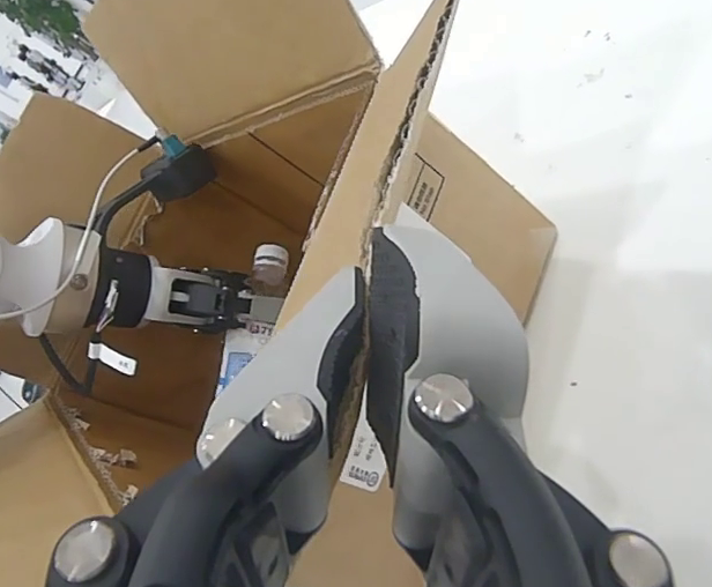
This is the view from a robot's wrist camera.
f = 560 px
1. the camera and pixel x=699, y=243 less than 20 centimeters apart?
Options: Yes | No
No
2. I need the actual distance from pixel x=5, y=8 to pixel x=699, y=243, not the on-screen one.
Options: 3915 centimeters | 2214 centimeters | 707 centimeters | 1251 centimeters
707 centimeters
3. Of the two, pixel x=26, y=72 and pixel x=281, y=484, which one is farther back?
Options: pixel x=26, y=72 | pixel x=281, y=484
pixel x=26, y=72
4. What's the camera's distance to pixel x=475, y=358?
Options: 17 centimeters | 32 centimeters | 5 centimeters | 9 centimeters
9 centimeters
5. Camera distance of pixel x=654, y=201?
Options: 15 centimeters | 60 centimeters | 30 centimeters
30 centimeters
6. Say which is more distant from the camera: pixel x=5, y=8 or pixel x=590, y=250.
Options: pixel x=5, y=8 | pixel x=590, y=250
pixel x=5, y=8
